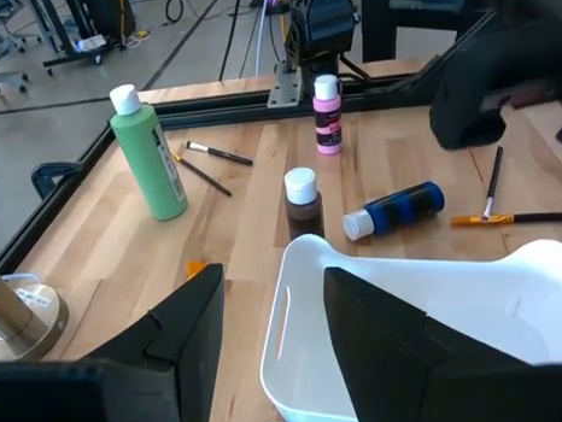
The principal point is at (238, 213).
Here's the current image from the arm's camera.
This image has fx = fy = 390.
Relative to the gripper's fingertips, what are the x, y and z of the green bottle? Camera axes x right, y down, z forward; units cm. (-11.3, -8.2, 32.0)
